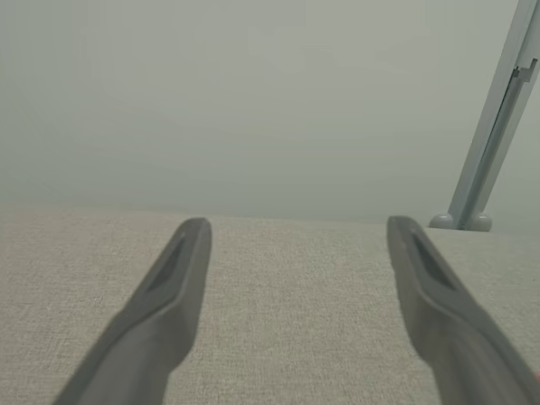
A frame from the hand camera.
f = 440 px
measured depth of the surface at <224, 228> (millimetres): 370
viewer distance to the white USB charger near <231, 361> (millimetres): White USB charger not visible
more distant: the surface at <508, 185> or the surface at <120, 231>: surface at <508, 185>
